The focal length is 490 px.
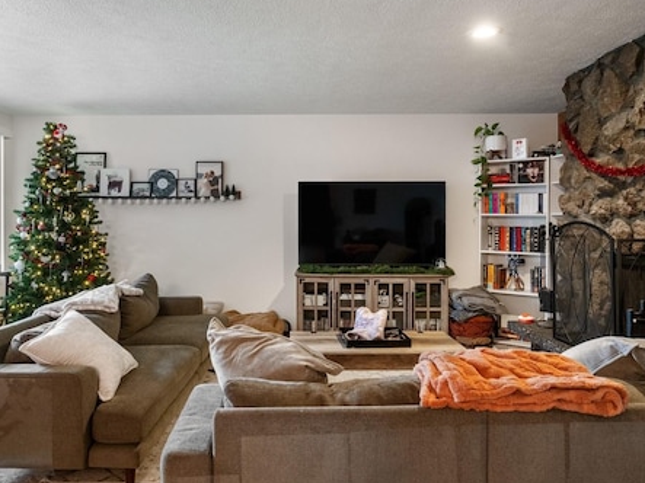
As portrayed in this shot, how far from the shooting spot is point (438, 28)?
3085mm

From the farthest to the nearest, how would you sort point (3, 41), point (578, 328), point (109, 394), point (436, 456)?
point (578, 328), point (3, 41), point (109, 394), point (436, 456)

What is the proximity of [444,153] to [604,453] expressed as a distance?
433 centimetres

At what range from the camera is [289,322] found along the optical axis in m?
5.57

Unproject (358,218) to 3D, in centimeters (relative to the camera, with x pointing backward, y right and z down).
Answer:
(-537, 39, -25)

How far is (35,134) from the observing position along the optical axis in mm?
5469

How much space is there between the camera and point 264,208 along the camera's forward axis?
18.4 feet

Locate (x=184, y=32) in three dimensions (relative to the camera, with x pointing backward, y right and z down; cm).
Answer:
(-308, -89, -135)

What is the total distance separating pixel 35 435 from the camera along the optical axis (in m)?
2.29

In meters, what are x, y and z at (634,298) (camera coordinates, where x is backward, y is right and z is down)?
(-3.52, 2.12, 0.39)

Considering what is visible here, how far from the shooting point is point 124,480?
2474 millimetres

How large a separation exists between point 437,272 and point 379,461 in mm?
3708

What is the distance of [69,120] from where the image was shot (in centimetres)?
545

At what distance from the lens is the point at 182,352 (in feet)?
11.0

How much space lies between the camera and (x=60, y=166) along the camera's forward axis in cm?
478

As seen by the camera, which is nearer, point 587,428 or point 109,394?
point 587,428

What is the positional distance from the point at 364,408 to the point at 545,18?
2595mm

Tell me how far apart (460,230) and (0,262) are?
518 centimetres

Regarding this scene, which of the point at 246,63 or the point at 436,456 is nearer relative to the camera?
the point at 436,456

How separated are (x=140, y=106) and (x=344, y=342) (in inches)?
126

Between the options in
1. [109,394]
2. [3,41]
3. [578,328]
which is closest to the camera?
[109,394]

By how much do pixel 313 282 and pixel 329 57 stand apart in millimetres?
2395

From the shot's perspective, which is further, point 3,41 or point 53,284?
point 53,284
